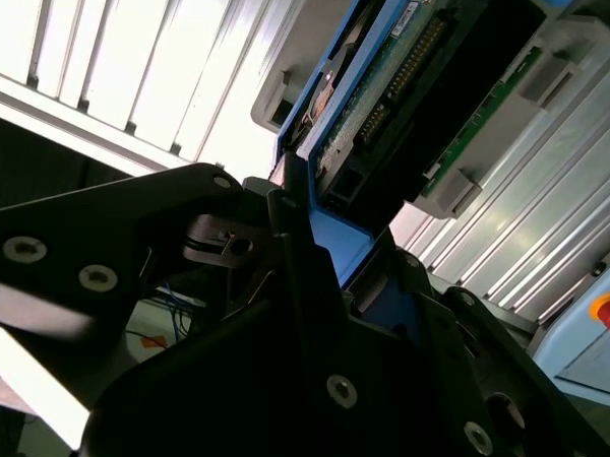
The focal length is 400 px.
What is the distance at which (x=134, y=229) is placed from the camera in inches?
3.25

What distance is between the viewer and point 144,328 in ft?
4.51

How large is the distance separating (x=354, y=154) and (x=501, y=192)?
29.7cm

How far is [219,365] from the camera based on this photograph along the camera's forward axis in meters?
0.07

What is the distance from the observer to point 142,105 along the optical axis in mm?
325

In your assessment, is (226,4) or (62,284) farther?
(226,4)

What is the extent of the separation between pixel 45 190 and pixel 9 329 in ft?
4.71

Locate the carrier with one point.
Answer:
(332, 248)

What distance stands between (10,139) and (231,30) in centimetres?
120.8

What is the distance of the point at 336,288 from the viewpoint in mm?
88

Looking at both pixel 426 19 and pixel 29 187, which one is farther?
pixel 29 187

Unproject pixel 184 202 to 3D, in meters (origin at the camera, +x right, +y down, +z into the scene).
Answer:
(-0.029, -0.006, 0.096)

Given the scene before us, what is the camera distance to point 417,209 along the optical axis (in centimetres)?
38.1

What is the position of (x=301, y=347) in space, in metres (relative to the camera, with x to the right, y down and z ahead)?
(-0.001, 0.020, 0.069)

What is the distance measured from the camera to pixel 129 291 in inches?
2.69

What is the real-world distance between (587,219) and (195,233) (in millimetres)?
419

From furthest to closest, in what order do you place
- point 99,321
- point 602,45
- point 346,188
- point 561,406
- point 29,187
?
1. point 29,187
2. point 602,45
3. point 346,188
4. point 561,406
5. point 99,321

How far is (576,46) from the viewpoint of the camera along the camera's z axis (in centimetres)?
30.1
